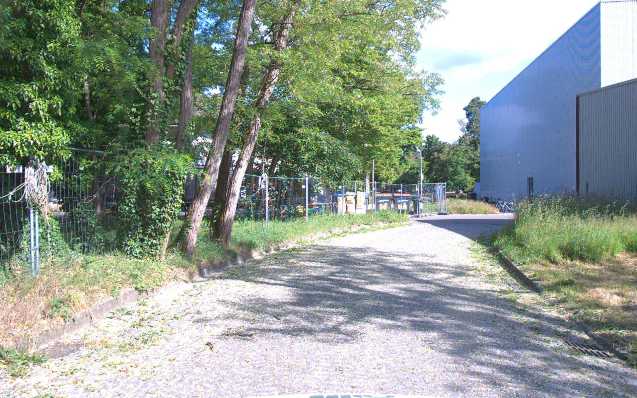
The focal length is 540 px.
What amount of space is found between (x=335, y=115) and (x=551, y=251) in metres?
12.7

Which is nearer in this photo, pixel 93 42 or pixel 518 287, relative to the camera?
pixel 93 42

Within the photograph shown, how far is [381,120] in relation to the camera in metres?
33.7

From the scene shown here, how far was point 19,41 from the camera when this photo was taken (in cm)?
626

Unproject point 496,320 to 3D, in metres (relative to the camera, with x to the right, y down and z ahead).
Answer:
(2.09, 1.43, 6.48)

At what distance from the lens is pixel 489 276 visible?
32.6 ft

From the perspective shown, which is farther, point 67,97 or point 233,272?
point 233,272

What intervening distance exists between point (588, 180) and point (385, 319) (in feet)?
67.1

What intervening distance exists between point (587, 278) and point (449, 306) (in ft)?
9.54

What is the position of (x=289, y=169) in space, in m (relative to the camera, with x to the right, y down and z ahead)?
(-1.40, -1.03, 22.01)

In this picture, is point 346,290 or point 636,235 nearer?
point 346,290

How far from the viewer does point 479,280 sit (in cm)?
937

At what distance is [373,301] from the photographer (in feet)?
24.3

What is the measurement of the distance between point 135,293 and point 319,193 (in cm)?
1846

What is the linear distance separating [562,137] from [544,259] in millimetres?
39794

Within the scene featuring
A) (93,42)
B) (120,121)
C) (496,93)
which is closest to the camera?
(93,42)

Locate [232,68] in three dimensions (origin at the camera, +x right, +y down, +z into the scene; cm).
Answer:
(-173, -230, 1018)

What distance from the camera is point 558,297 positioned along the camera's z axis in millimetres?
7991

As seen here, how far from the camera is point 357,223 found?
2327cm

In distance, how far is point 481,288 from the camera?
28.3 ft

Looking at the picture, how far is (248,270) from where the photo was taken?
34.0 ft

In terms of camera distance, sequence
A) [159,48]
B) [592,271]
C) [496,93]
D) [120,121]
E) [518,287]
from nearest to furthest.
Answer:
1. [159,48]
2. [518,287]
3. [592,271]
4. [120,121]
5. [496,93]

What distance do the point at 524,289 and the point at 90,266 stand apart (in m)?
6.73
